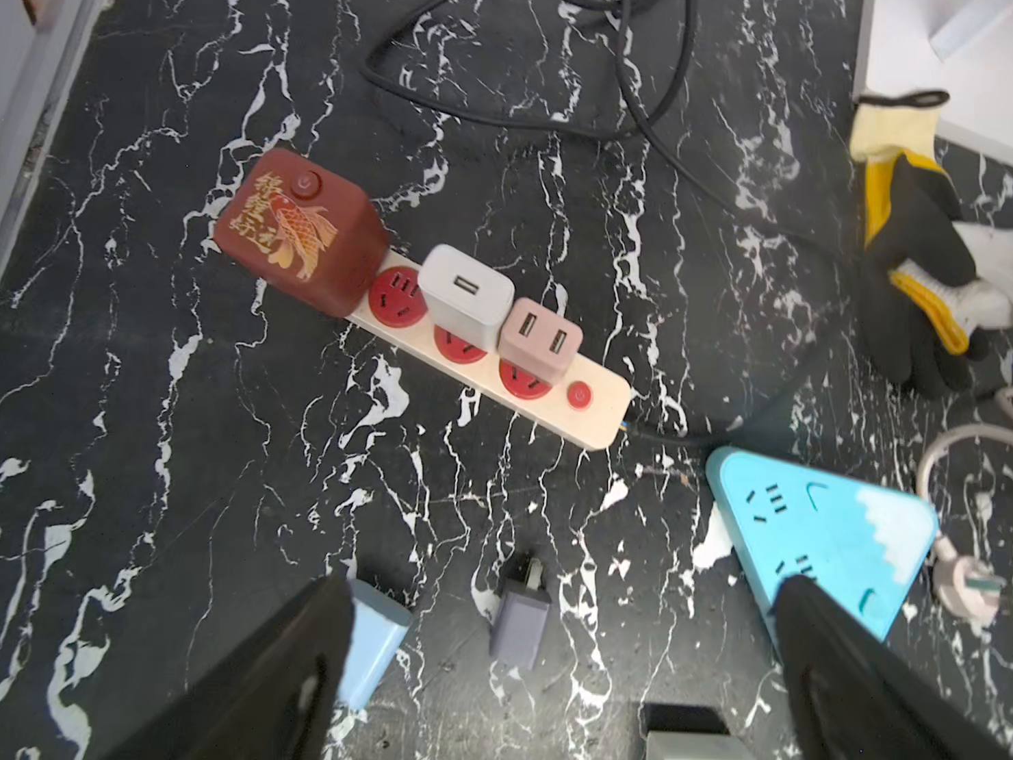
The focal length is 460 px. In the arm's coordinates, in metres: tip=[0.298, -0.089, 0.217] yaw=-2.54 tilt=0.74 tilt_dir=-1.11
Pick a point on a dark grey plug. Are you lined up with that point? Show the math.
Dark grey plug: at (522, 613)
Going straight down, the gripper lands at: (524, 515)
Gap right in the image ≈ -0.001 m
Gap up in the image ≈ -0.045 m
Image right, in the arm's axes = (cos(yaw), sin(yaw)) = (cos(-2.54), sin(-2.54)) = (-0.824, -0.566)
Image up, in the arm's axes = (-sin(yaw), cos(yaw)) = (0.566, -0.824)
Move = gap right × image right + gap up × image up = -0.001 × (-0.824, -0.566) + (-0.045) × (0.566, -0.824) = (-0.025, 0.038) m
Target = tip + move = (0.298, -0.089) + (-0.025, 0.038) = (0.273, -0.051) m
Length of the move = √((-0.025)² + 0.038²) = 0.045 m
Lined up (within 0.02 m)? 0.045 ≥ 0.02, so no
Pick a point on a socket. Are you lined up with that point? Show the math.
Socket: at (591, 424)
Going straight down, the gripper lands at: (524, 515)
Gap right in the image ≈ 0.038 m
Gap up in the image ≈ 0.052 m
Image right, in the arm's axes = (cos(yaw), sin(yaw)) = (cos(-2.54), sin(-2.54)) = (-0.824, -0.566)
Image up, in the arm's axes = (-sin(yaw), cos(yaw)) = (0.566, -0.824)
Move = gap right × image right + gap up × image up = 0.038 × (-0.824, -0.566) + 0.052 × (0.566, -0.824) = (-0.002, -0.064) m
Target = tip + move = (0.298, -0.089) + (-0.002, -0.064) = (0.296, -0.153) m
Length of the move = √((-0.002)² + (-0.064)²) = 0.064 m
Lined up (within 0.02 m)? 0.064 ≥ 0.02, so no
